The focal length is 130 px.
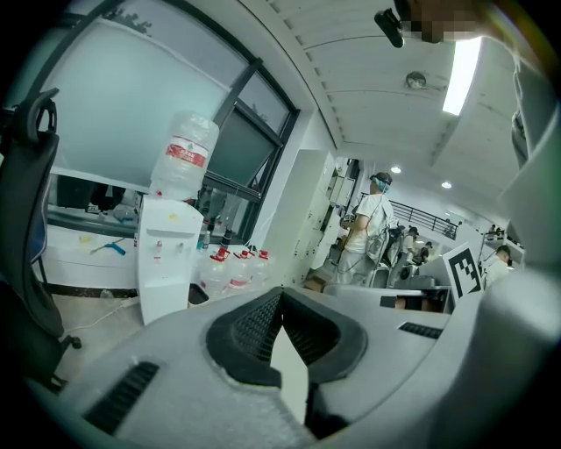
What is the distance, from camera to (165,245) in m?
0.53

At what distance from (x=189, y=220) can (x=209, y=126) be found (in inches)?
18.94

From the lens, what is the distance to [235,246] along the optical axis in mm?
1647

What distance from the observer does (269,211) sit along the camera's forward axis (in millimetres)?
1719

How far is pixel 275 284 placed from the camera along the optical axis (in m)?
1.48

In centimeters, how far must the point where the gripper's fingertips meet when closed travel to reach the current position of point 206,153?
73.9

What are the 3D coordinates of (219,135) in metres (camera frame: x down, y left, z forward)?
(-0.884, 0.622, 1.131)

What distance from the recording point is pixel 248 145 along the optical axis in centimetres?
144.0

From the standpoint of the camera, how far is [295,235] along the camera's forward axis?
1446 mm

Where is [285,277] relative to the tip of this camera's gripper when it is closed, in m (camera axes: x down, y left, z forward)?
(0.599, -0.042, 1.389)

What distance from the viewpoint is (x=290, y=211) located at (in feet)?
5.03

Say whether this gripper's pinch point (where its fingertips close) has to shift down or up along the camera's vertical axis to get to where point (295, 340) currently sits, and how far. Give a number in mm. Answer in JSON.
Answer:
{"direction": "down", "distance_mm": 39}

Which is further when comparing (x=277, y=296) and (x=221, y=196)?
(x=221, y=196)

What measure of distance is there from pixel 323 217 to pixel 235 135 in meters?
1.54

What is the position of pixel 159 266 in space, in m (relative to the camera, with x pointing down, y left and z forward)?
(0.228, 0.633, 0.532)

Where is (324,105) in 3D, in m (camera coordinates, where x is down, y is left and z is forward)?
(-1.863, -0.694, 1.645)

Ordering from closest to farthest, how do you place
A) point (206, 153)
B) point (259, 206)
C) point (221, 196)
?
point (206, 153) → point (221, 196) → point (259, 206)

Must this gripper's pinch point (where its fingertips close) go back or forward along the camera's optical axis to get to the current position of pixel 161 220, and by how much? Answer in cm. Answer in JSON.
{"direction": "forward", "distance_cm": 36.1}

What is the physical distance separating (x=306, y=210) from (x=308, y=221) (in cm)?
15.9

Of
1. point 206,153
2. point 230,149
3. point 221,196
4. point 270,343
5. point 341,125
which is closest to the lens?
point 270,343

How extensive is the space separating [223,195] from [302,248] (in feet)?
4.01

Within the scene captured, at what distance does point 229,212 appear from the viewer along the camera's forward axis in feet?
5.99

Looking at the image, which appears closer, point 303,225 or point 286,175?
point 303,225

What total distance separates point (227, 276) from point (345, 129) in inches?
122.98

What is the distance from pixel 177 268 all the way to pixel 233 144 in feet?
4.32

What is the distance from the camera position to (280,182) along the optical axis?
1.70 meters

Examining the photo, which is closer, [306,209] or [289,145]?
[306,209]
